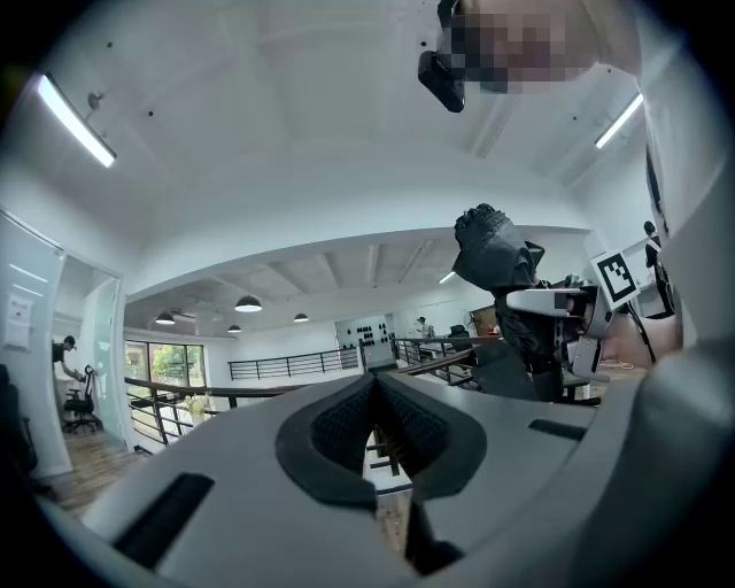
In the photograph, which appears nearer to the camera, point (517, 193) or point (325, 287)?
point (517, 193)

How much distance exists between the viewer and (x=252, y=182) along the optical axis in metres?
1.769

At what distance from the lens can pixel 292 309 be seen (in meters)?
7.483

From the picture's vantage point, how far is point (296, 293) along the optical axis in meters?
7.102

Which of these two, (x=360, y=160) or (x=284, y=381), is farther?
(x=284, y=381)

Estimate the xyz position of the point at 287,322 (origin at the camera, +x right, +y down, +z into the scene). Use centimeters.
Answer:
(-374.6, 137.0, 730.2)

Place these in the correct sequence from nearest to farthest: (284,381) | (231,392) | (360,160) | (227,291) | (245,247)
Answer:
(231,392) < (245,247) < (360,160) < (227,291) < (284,381)

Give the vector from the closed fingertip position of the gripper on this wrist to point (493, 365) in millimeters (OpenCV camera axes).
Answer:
(1070, 600, 1161)

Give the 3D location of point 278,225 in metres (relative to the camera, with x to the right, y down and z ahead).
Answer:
(-0.972, -0.700, 1.634)

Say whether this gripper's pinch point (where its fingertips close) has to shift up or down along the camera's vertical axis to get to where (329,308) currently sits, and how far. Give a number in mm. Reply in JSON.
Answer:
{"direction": "down", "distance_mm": 705}

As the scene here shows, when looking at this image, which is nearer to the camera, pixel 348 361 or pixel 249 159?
pixel 249 159

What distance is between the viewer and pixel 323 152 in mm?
1846

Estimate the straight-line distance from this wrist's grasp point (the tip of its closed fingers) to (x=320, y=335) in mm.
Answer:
8158

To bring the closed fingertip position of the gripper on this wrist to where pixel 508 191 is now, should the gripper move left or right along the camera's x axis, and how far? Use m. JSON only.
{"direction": "right", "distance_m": 2.059}

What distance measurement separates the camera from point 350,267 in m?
6.053

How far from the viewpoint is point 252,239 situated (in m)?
1.580

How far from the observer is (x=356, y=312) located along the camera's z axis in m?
7.873

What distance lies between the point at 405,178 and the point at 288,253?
160.0cm

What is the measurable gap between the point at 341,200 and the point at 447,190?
4.232ft

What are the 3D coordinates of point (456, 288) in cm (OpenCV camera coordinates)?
(454.4, -16.0, 862.1)

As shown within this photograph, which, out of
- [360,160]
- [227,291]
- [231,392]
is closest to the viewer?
[231,392]

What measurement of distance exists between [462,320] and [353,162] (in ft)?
28.407

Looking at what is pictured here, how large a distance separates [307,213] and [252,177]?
3.672ft

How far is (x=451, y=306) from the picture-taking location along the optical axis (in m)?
8.356

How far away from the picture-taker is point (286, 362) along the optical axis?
7.138 meters

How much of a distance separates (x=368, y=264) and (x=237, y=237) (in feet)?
15.633

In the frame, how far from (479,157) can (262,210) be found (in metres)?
3.201
